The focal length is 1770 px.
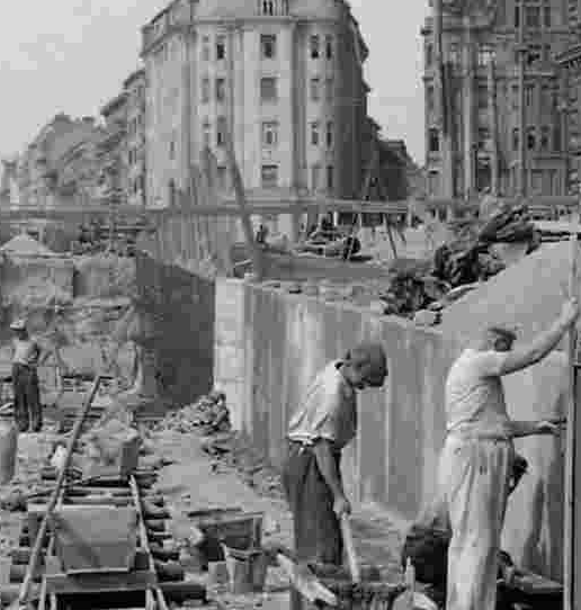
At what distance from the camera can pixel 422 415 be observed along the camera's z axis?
14496 millimetres

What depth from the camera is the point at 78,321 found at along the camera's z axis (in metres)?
72.5

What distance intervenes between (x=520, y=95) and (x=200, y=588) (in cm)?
3324

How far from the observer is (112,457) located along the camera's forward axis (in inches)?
762

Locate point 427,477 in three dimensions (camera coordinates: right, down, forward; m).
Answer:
(1.10, 1.39, 14.20)

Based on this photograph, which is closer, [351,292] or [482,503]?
[482,503]

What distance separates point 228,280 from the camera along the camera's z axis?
28204mm

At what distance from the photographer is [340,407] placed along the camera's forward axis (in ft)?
35.7

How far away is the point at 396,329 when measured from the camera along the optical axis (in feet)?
52.6

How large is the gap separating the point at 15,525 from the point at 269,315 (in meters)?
7.45

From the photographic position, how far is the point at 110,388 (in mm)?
39494

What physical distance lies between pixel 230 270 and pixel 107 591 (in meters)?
19.5

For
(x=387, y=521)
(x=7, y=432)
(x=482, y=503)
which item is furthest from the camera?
(x=7, y=432)

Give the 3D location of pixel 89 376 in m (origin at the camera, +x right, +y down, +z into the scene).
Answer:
(-5.18, 1.84, 45.75)

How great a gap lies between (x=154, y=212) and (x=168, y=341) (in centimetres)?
519

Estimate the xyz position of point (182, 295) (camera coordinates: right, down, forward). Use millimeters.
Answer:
(-2078, -184, 34300)

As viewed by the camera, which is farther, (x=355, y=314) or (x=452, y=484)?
(x=355, y=314)

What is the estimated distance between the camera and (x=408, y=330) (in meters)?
15.6

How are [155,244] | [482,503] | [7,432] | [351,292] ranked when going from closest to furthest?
[482,503] < [7,432] < [351,292] < [155,244]

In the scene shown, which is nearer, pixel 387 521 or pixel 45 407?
pixel 387 521

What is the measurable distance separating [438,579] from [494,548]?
102 cm

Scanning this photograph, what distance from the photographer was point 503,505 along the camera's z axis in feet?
33.8

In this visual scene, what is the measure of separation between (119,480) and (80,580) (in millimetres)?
7122
